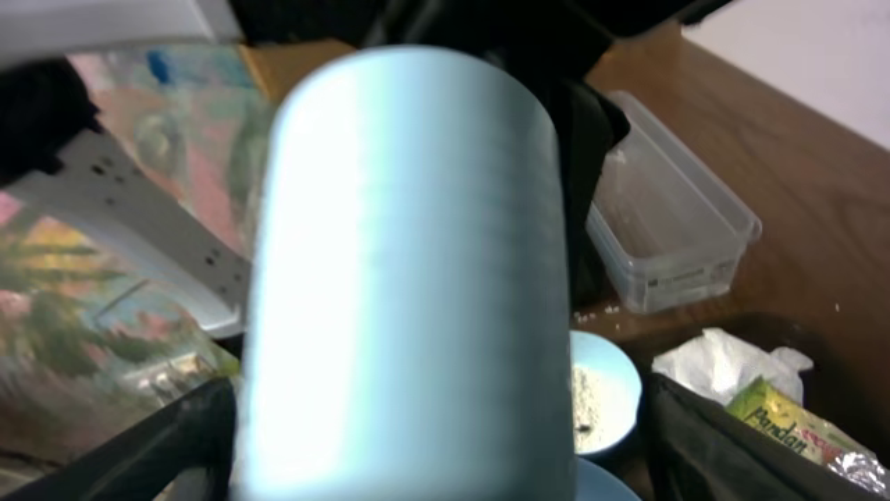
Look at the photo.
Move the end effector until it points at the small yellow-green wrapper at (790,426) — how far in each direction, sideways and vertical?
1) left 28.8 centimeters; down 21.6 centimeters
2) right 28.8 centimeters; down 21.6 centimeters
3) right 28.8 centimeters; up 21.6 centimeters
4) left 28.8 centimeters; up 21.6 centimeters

2

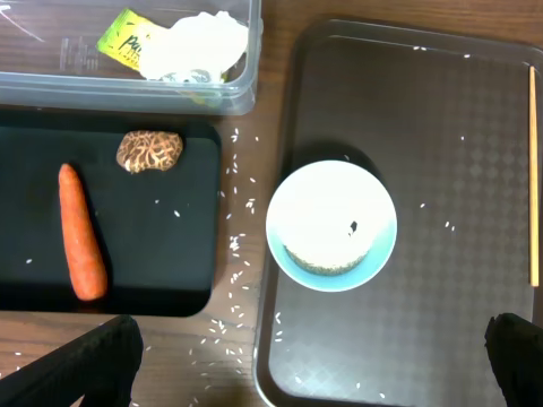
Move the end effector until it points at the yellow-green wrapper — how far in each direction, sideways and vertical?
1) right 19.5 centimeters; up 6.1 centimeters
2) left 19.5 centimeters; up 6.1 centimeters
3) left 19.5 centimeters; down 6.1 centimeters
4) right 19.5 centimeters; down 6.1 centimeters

2

